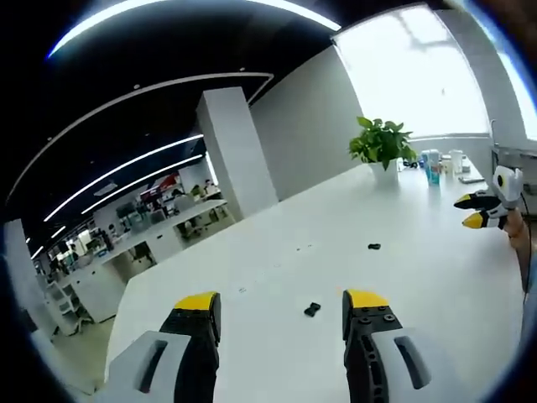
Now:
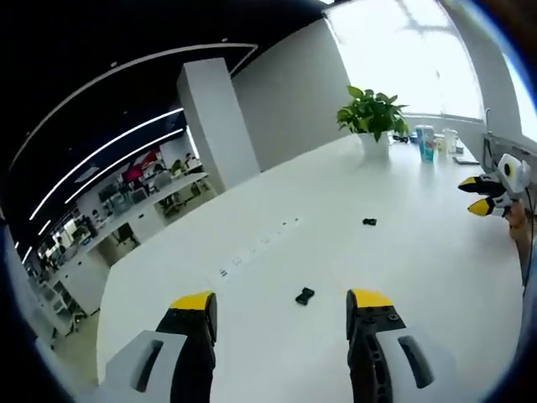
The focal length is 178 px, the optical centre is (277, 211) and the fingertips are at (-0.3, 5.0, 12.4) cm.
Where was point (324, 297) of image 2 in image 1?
[329, 310]
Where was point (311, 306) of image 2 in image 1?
[317, 318]
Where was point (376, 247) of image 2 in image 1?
[380, 268]
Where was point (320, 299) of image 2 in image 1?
[325, 311]
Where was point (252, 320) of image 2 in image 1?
[262, 330]
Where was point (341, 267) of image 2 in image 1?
[346, 284]
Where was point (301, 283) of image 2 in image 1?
[309, 300]
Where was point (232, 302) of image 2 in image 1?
[242, 315]
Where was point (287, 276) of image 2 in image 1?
[296, 294]
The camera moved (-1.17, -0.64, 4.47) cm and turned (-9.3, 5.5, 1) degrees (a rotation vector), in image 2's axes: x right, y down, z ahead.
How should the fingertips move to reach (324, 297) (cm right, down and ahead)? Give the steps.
Same point in image 1: (329, 310)
Lens distortion: too large to triangulate
Estimated depth ≈ 24.7 cm
Right of the camera ≈ 7.3 cm
Down from the camera ≈ 13.4 cm
From the fingertips = (right, down, depth) - fingertips = (7.3, 13.4, 24.7) - (-0.3, 5.0, 12.4) = (7.6, 8.4, 12.3) cm
Between the fingers? no
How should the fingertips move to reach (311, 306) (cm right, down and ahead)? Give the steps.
Same point in image 1: (317, 318)
Lens distortion: too large to triangulate
Estimated depth ≈ 24.1 cm
Right of the camera ≈ 5.2 cm
Down from the camera ≈ 14.4 cm
From the fingertips = (right, down, depth) - fingertips = (5.2, 14.4, 24.1) - (-0.3, 5.0, 12.4) = (5.5, 9.4, 11.7) cm
Between the fingers? no
